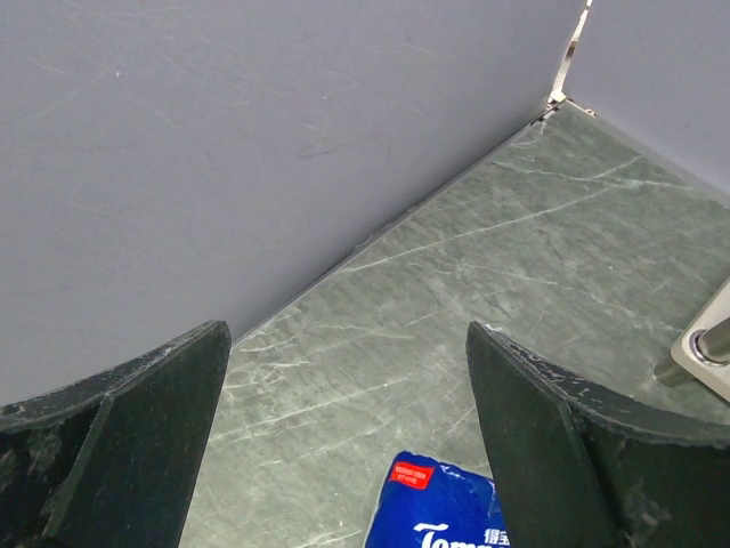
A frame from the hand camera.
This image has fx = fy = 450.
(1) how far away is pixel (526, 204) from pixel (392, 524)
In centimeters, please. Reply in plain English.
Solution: approx 36.2 centimeters
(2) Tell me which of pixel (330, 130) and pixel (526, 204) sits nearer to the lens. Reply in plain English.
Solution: Pixel (330, 130) is nearer the lens.
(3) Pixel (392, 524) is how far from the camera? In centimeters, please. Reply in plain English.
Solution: 27.2 centimeters.
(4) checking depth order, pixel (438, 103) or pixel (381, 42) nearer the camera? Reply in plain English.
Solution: That would be pixel (381, 42).
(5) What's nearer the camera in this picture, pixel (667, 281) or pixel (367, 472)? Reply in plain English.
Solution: It's pixel (367, 472).
